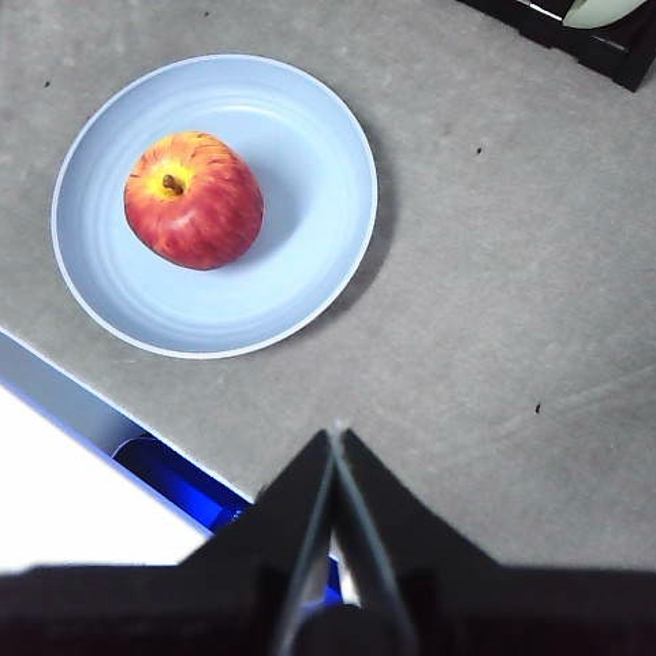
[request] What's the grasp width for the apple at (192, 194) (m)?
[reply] 0.075 m
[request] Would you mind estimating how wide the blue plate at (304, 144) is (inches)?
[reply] 7.6 in
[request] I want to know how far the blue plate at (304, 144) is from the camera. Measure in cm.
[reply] 39.1 cm
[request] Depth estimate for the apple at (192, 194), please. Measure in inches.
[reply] 12.7 in
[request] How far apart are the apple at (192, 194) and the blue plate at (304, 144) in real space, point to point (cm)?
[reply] 10.0 cm
